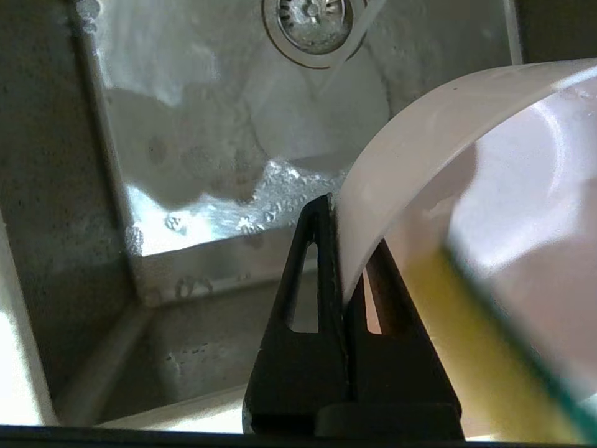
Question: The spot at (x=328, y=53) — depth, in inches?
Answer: Depth: 17.4 in.

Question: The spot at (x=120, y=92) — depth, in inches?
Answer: Depth: 15.5 in.

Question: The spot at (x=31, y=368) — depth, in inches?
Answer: Depth: 7.6 in.

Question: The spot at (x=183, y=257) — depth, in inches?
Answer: Depth: 16.0 in.

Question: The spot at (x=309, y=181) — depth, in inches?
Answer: Depth: 17.3 in.

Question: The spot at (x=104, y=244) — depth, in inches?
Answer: Depth: 13.1 in.

